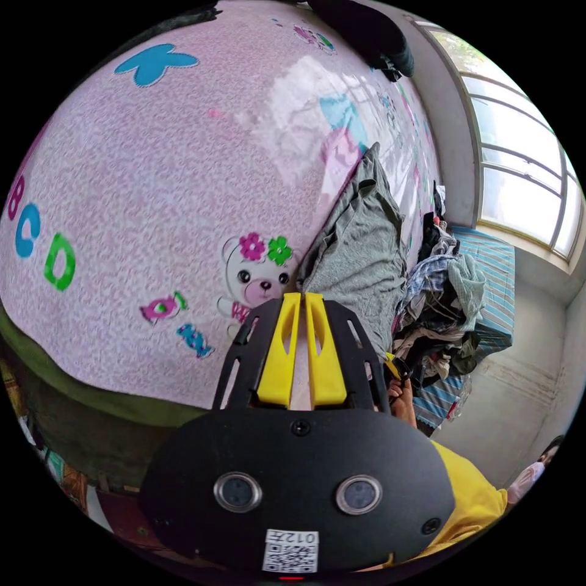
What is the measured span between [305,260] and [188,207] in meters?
0.190

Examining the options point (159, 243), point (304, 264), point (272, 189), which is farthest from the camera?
point (304, 264)

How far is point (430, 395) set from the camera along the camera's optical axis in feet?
4.517

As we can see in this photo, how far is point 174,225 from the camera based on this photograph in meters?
0.145

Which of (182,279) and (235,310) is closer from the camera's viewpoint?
(182,279)

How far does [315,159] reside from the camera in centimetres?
23.5

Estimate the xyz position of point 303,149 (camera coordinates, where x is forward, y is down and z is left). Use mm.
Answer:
(215, -238, -12)

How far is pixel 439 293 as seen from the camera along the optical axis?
0.853 m

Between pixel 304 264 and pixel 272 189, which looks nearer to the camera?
pixel 272 189

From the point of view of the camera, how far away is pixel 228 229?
19.0 centimetres

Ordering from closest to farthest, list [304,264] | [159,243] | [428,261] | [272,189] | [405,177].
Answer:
[159,243] < [272,189] < [304,264] < [405,177] < [428,261]

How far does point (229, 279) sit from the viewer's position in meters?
0.213

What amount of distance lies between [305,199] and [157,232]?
0.709ft

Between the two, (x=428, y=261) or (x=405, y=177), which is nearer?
(x=405, y=177)

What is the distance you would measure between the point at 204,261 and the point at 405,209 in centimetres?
75.3

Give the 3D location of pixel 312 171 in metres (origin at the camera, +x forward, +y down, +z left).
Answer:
(0.241, -0.212, -0.029)

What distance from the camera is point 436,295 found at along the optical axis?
866mm

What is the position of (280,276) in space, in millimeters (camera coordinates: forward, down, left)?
(266, -33, 23)

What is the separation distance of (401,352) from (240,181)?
4.153 feet

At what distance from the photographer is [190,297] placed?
0.184 metres

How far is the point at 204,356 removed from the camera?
0.216 metres

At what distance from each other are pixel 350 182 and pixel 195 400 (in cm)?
50.1

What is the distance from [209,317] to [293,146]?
0.919 feet
